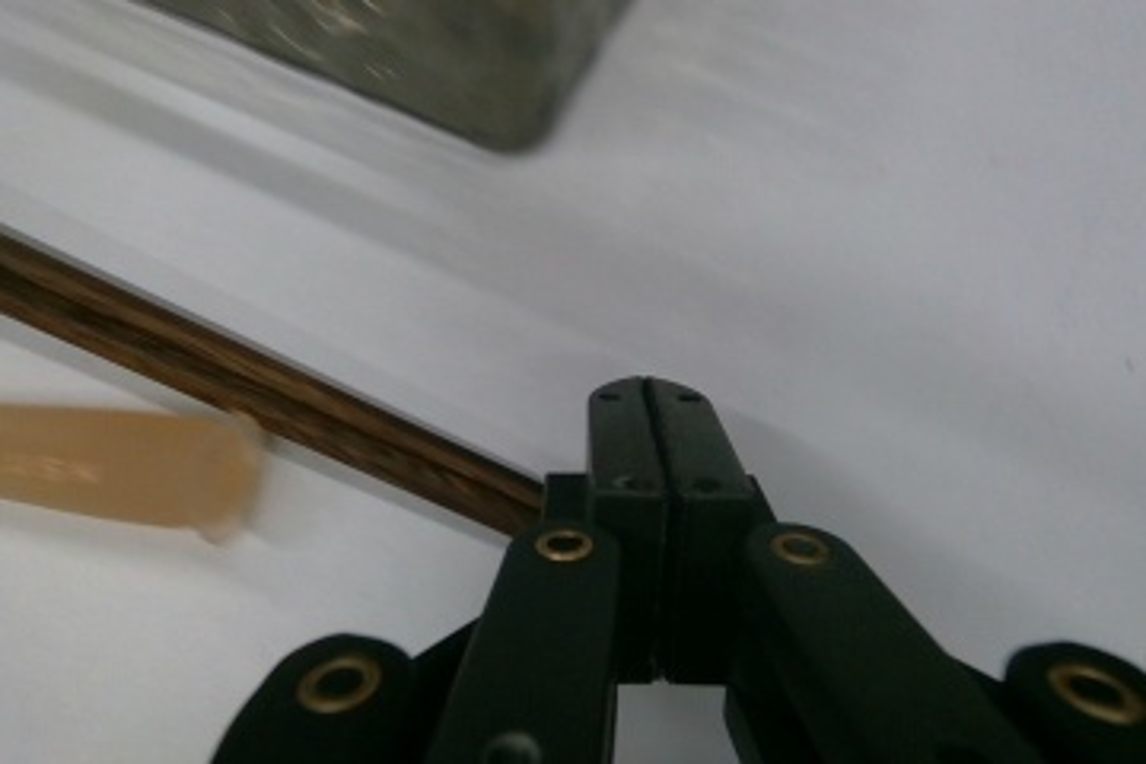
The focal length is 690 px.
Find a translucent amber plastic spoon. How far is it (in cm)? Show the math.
Position in the image: (119, 466)
Edges: (77, 511), (82, 409)
Size in pixels = sqrt((82 - 77)**2 + (511 - 409)**2) = 102 px
True size ~ 1.7 cm
Distance = focal length * true size / size in pixels = 690 * 1.7 / 102 = 11.5 cm
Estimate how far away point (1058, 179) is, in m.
0.153
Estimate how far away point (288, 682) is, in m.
0.055
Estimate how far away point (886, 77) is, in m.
0.161
